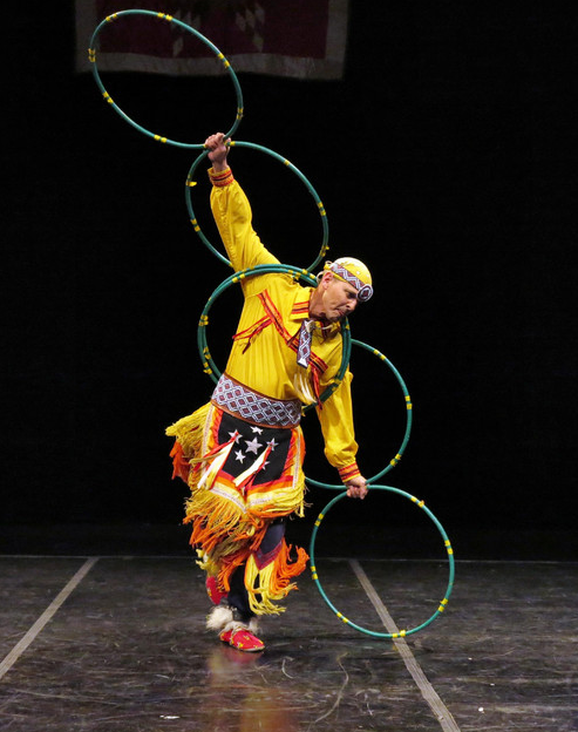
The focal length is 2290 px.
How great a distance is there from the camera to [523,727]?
18.4 feet

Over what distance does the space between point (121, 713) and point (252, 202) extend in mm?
5016

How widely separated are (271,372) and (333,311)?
0.30 meters

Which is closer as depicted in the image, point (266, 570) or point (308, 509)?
point (266, 570)

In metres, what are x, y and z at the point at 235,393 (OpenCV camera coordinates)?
(-0.17, 0.08, 7.01)

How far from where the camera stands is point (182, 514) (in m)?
10.6

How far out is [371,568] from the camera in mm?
10053

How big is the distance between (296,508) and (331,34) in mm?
3716

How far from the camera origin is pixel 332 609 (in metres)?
7.49

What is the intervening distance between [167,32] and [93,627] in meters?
3.44

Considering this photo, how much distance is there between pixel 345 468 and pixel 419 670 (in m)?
0.70

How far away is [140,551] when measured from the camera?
34.7ft

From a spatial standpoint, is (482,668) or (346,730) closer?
(346,730)

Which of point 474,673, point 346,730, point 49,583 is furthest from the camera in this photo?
point 49,583

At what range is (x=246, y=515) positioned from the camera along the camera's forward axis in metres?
6.92

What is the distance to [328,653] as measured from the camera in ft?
22.9

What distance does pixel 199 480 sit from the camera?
7.11 metres

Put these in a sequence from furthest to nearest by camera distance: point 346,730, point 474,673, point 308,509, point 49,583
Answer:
1. point 308,509
2. point 49,583
3. point 474,673
4. point 346,730

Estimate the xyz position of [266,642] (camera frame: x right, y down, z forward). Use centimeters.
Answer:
(-7, 88, 728)

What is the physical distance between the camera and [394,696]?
6087mm

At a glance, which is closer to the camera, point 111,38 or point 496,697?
point 496,697

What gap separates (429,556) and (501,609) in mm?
2113

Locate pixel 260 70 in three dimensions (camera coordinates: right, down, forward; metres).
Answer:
(-0.13, -1.32, 10.26)
